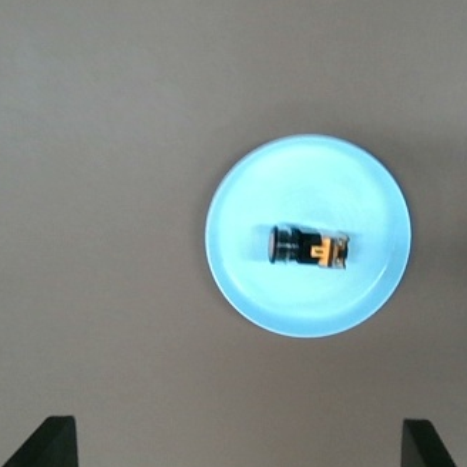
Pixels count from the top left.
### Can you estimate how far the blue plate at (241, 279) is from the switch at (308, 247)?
approx 7.8 cm

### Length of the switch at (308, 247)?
Estimated 6.9 cm.

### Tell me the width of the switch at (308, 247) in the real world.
3.0 cm or so.

